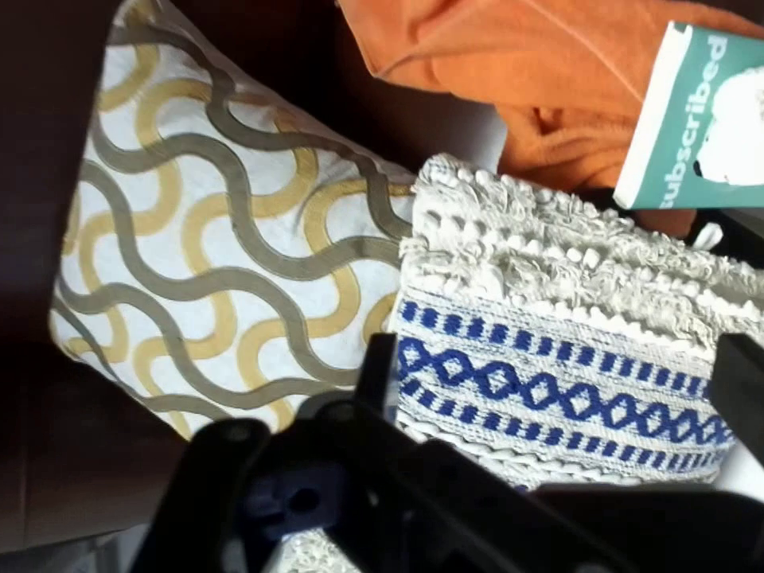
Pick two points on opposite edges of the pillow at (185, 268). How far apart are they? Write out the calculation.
Actual size ≈ 35.2 cm
Endpoints: (108, 377), (298, 110)
Apparent size = √((298 - 108)² + (377 - 110)²) = 328 px
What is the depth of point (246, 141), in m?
0.540
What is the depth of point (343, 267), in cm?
53.1
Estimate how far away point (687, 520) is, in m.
0.089
